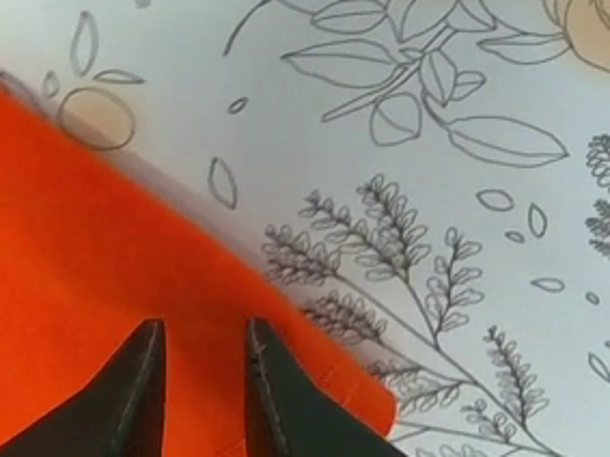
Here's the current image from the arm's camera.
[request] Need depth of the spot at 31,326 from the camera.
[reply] 16.0 cm.
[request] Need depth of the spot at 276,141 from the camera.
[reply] 14.3 cm.
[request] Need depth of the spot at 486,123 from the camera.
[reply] 14.4 cm.
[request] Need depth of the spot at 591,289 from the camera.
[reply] 16.2 cm.
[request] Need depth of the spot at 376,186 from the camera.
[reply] 14.9 cm.
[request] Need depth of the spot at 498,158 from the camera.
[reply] 14.7 cm.
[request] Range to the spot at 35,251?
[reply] 15.1 cm.
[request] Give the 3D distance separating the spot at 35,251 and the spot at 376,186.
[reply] 6.2 cm.
